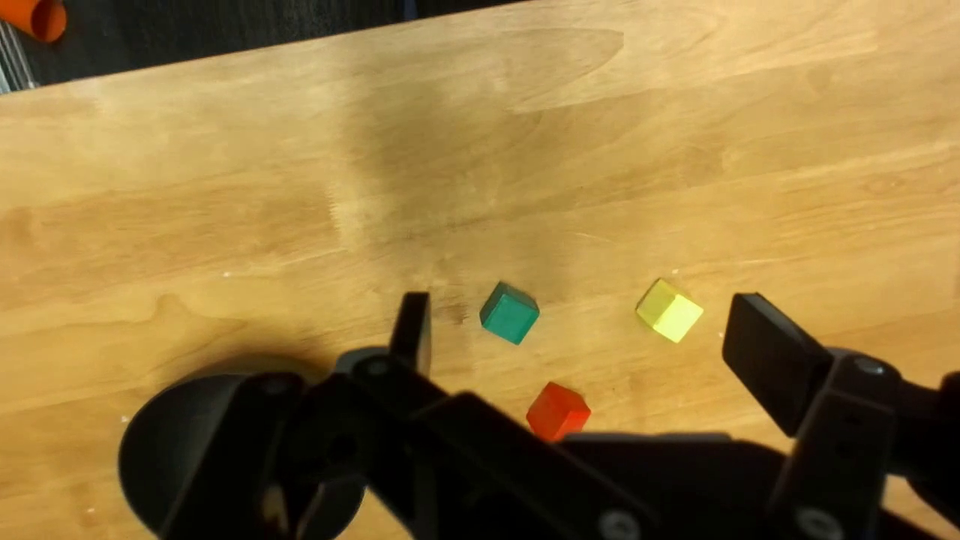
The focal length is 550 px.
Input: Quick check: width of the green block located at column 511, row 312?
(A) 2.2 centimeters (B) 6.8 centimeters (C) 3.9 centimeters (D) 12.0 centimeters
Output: (C)
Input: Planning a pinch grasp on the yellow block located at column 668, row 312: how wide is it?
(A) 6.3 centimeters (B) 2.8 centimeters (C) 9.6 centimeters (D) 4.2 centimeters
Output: (D)
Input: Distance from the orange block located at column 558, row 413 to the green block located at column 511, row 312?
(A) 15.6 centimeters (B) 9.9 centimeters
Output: (B)
